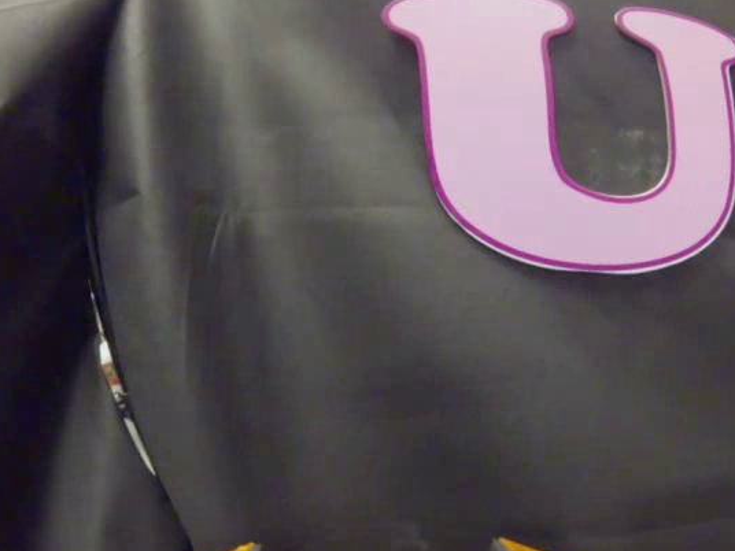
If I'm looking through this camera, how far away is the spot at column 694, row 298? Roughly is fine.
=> 33 cm
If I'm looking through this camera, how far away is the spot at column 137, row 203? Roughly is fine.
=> 34 cm
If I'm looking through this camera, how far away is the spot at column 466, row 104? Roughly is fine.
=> 34 cm
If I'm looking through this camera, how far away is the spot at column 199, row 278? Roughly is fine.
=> 37 cm
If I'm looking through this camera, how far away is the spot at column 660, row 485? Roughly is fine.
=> 36 cm
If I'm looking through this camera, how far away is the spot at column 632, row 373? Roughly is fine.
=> 35 cm
